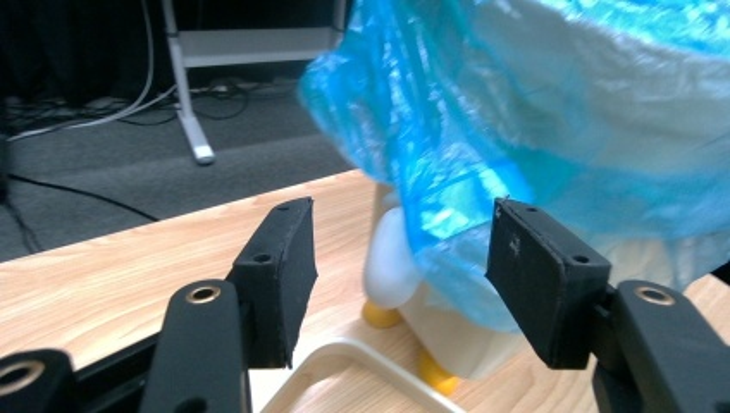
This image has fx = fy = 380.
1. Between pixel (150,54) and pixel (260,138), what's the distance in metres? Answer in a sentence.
My estimate is 0.59 m.
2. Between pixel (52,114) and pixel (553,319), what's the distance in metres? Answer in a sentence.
My estimate is 2.08 m.
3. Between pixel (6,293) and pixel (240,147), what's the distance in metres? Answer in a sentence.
My estimate is 1.34 m.
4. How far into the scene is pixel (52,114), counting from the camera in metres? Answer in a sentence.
The depth is 1.58 m.
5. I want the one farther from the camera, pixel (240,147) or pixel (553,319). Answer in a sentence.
Pixel (240,147) is further.
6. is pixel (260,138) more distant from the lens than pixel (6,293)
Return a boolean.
true
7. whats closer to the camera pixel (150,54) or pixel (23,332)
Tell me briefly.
Pixel (23,332), by the look of it.
